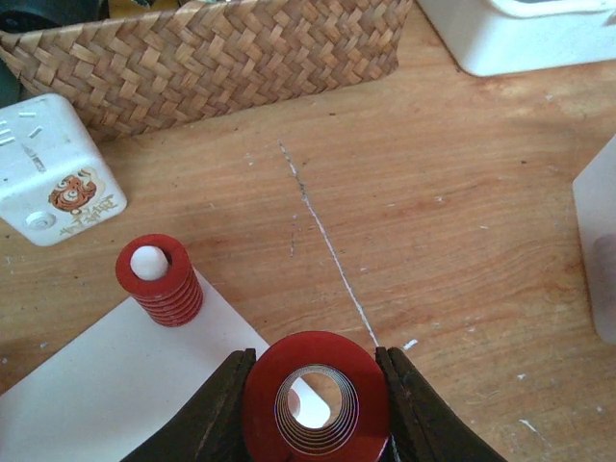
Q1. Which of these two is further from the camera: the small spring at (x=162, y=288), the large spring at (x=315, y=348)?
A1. small spring

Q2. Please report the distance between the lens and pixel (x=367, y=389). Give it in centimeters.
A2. 7.8

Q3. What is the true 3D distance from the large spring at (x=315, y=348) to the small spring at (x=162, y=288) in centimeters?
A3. 10.1

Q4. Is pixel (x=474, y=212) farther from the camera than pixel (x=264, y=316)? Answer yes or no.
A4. yes

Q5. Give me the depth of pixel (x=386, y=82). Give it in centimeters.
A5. 32.7

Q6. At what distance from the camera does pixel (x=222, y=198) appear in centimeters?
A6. 25.5

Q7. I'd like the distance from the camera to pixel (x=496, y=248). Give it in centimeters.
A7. 25.9

